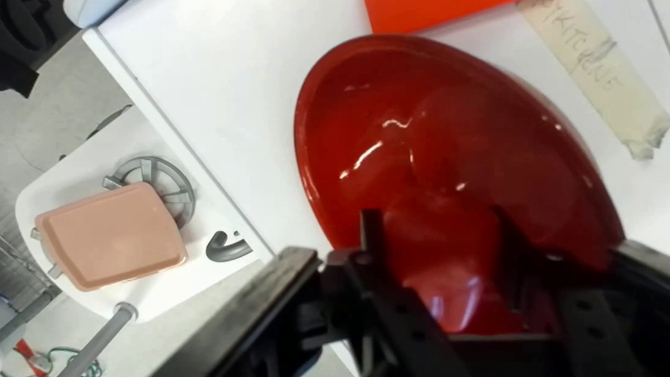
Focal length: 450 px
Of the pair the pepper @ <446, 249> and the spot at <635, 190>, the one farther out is the spot at <635, 190>.
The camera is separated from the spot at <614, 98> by 22.1 cm.
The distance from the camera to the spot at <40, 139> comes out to 122.3 cm.
